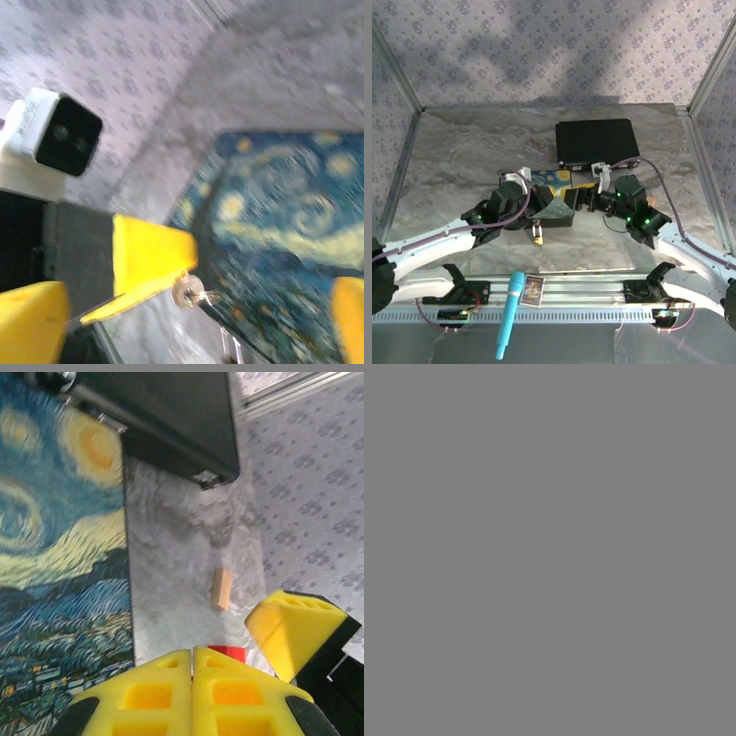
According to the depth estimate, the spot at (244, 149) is 299 millimetres from the camera.
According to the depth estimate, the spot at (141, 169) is 660 millimetres from the camera.
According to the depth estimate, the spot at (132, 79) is 719 millimetres from the camera.
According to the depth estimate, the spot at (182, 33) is 762 millimetres from the camera.
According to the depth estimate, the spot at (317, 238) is 196 millimetres from the camera.
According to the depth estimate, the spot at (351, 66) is 357 millimetres from the camera.
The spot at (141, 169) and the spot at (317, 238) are 502 millimetres apart.
